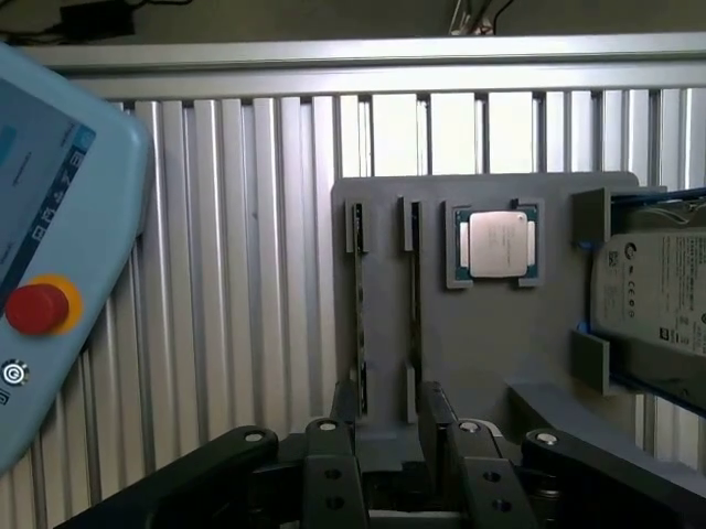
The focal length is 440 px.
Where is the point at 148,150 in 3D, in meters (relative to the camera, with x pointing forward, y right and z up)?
(0.271, -0.128, 0.075)

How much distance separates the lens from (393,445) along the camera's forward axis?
0.291 meters

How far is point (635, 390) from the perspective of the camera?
0.845 feet

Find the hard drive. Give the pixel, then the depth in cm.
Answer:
(608, 323), 27.2 cm

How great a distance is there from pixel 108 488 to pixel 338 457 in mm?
299

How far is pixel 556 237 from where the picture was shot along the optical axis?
11.59 inches

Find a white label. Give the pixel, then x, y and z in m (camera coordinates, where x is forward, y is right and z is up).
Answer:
(666,280), at (0.222, 0.163, -0.006)

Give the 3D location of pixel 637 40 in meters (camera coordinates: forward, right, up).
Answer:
(0.293, 0.195, 0.157)

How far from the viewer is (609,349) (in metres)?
0.272

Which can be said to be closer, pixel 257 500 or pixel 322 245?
pixel 257 500

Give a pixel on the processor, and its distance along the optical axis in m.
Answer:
(498, 243), 0.280 m

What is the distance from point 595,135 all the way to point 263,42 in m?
0.239

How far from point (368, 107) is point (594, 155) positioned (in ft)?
0.527

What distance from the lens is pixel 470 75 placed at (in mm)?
297

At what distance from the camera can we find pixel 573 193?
0.294 meters

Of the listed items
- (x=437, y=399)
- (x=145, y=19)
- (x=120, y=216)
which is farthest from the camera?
(x=145, y=19)

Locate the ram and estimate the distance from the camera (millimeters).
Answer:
(361, 309), 292 millimeters

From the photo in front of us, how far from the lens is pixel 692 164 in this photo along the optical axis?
301mm

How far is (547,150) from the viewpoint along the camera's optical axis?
299 mm

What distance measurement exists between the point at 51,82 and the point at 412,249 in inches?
9.50

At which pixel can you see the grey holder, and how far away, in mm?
(498, 354), 299 mm

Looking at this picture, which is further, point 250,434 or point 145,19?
point 145,19
